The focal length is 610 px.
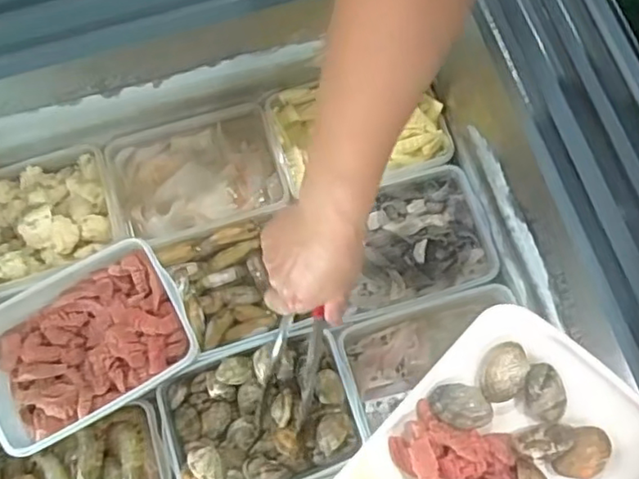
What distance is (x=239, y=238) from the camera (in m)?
0.61

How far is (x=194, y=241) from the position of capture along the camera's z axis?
0.61 m

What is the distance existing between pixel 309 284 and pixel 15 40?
0.31 metres

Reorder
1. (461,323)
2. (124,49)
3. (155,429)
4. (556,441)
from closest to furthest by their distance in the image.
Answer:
1. (556,441)
2. (124,49)
3. (155,429)
4. (461,323)

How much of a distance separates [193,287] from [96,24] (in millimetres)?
258

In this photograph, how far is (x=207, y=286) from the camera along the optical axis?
0.60 m

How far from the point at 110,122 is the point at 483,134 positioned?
0.36m

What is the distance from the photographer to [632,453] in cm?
37.4

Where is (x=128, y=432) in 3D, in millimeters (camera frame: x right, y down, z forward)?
(-172, 175, 542)

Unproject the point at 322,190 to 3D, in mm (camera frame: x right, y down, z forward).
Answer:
(2, -34, 422)

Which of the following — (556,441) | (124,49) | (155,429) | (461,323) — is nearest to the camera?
(556,441)

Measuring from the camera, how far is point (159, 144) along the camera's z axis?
653 mm

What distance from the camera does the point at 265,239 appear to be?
0.47 m

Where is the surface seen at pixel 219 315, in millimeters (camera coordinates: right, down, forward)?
(-99, 76, 598)

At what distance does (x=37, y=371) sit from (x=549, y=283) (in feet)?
1.48

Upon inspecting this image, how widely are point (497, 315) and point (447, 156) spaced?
27.1 cm

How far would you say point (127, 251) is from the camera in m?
0.54

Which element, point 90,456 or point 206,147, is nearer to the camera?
point 90,456

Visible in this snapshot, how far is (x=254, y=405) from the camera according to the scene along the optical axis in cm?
57.4

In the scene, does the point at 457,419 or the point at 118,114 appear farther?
the point at 118,114

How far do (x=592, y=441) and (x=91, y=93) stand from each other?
19.20 inches

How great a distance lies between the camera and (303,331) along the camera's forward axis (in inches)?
22.80
